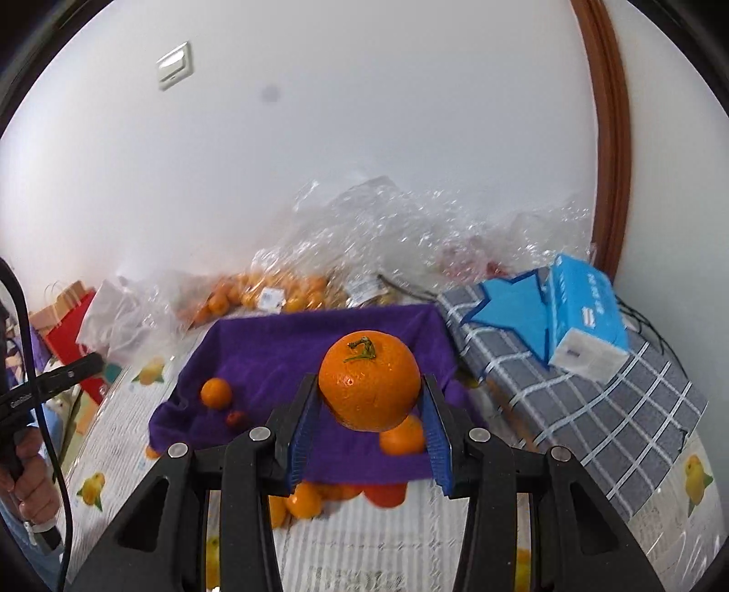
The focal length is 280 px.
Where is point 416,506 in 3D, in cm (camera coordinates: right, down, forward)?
(3.9, 16.4, 19.0)

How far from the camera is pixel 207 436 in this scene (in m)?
0.260

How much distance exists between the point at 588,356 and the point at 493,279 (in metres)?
0.166

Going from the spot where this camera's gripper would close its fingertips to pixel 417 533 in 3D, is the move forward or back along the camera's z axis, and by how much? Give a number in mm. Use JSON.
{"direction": "forward", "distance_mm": 40}

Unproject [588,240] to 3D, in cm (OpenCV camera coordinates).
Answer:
(43.3, -13.8, 41.9)

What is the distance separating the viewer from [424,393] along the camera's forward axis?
0.352 ft

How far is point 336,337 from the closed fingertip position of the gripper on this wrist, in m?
0.245

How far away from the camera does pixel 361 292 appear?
1.328 feet

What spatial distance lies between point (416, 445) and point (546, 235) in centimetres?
41.3

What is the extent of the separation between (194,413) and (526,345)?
1.309 feet

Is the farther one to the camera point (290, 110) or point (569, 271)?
point (290, 110)

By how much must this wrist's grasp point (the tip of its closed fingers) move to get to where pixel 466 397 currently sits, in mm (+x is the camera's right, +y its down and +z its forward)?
(87, 44, 108)

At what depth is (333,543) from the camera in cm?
16.8

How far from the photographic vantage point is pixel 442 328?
0.313 m

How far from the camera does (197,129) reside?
36.9 cm

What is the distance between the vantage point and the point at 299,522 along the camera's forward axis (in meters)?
0.186

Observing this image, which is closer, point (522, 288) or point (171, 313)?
point (522, 288)

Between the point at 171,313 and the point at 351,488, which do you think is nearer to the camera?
the point at 351,488

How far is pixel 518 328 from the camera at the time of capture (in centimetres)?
28.7

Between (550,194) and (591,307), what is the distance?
11.79 inches

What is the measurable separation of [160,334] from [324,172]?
454 millimetres

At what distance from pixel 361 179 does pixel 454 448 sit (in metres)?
0.446

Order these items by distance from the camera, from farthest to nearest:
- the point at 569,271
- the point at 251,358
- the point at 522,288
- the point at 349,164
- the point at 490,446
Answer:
the point at 349,164, the point at 251,358, the point at 522,288, the point at 569,271, the point at 490,446

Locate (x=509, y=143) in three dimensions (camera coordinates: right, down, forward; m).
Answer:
(0.237, -0.283, 0.374)

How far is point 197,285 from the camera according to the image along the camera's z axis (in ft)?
1.399

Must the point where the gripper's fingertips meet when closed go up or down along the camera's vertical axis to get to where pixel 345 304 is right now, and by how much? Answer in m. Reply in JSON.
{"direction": "up", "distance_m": 0.043}

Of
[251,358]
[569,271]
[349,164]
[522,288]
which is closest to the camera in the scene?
[569,271]
